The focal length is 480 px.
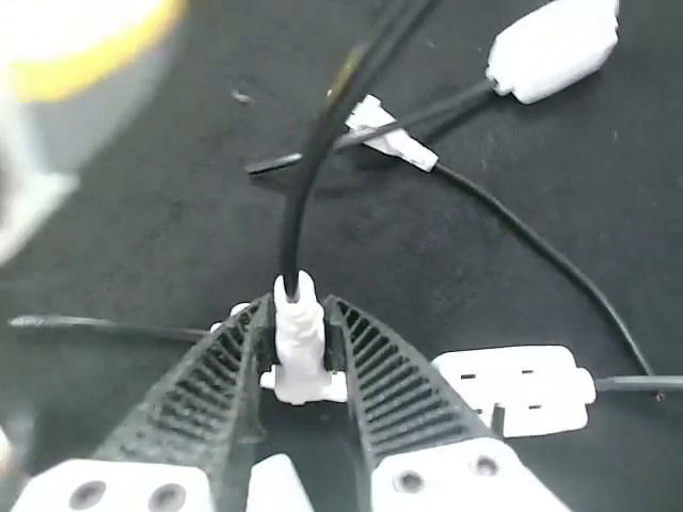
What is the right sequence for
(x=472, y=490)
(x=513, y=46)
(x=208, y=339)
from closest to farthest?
(x=472, y=490) < (x=208, y=339) < (x=513, y=46)

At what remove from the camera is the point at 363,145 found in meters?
0.23

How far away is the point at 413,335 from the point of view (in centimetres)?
19.5

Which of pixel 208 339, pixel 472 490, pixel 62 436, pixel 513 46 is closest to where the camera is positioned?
pixel 472 490

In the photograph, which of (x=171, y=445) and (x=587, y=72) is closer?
(x=171, y=445)

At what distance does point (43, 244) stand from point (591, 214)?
241 millimetres

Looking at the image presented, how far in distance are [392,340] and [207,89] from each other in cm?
18.2

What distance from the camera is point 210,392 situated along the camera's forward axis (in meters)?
0.09

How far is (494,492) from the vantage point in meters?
0.07

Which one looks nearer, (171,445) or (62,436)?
(171,445)

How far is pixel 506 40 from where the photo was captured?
22.6 cm

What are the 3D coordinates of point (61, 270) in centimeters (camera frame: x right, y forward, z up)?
(-11.9, 21.1, -1.0)

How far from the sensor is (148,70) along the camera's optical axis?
246 mm

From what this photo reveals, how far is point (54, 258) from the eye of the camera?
214 mm

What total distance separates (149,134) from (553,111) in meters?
0.19

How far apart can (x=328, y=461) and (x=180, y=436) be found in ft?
0.36

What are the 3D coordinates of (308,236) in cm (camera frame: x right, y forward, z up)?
(-1.2, 21.2, 0.5)

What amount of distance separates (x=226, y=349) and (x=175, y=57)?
193mm

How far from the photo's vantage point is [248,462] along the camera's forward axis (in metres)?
0.09

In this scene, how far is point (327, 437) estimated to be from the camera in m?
0.18

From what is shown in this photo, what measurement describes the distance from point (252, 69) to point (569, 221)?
0.17m

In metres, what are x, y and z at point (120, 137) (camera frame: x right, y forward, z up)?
(-0.103, 0.234, 0.053)

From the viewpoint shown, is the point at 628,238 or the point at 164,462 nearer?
the point at 164,462
